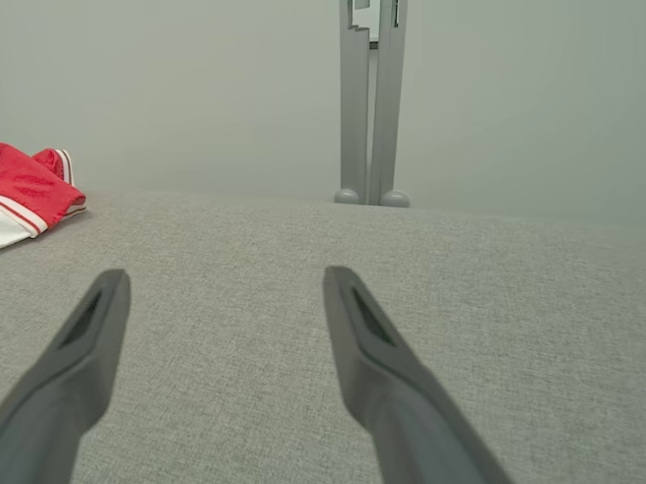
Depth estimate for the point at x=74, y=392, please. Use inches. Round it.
3

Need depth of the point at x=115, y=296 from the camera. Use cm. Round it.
9

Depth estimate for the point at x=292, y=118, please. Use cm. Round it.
72

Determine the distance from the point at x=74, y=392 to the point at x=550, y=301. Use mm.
306

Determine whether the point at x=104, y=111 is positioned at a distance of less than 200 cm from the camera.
Yes

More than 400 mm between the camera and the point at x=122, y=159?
Yes

